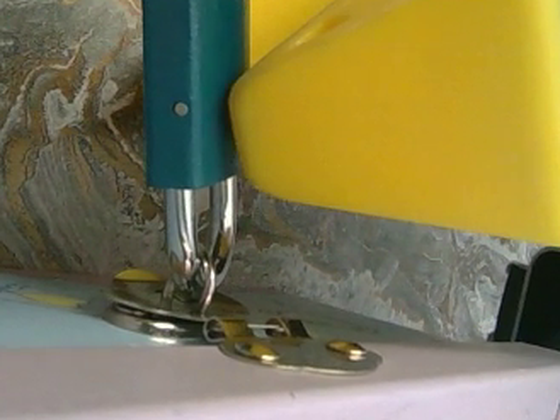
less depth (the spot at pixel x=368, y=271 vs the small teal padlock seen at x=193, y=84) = small teal padlock seen at x=193, y=84
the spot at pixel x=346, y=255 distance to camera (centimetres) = 19.5
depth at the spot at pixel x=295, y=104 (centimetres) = 7.7
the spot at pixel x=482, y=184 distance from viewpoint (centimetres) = 7.4
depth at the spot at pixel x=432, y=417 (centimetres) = 8.7
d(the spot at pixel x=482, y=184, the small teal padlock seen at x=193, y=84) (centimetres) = 3.6
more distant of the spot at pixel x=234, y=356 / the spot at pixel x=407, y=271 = spot at pixel x=407, y=271
